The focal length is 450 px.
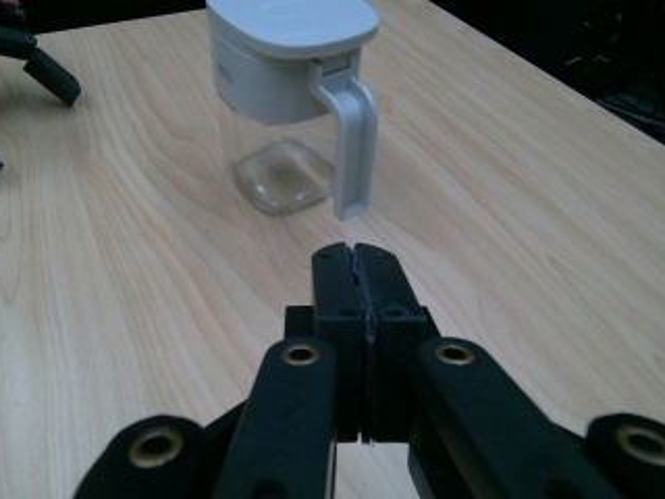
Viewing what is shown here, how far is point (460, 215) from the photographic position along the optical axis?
0.305 metres

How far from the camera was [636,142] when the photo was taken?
37.9 cm

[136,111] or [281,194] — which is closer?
[281,194]

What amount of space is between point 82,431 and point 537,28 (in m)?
1.561

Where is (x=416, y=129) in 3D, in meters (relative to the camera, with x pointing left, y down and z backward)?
(-0.067, -0.096, -0.367)

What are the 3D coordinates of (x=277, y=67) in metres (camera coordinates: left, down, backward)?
(0.026, -0.086, -0.213)

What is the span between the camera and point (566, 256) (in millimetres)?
289

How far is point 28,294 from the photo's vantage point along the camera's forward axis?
0.236 meters

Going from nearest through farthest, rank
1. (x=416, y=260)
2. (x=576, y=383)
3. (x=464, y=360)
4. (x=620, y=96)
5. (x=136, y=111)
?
(x=464, y=360)
(x=576, y=383)
(x=416, y=260)
(x=136, y=111)
(x=620, y=96)

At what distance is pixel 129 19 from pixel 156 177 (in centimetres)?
30.7

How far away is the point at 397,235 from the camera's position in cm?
28.8

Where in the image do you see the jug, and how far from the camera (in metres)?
(296, 98), 0.228 metres

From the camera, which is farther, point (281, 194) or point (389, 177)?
point (389, 177)

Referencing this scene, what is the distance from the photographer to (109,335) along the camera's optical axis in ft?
0.738

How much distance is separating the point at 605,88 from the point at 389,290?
1945 mm

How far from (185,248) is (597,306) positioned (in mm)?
242

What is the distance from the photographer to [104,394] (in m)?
0.206

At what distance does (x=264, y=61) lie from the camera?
8.33 inches
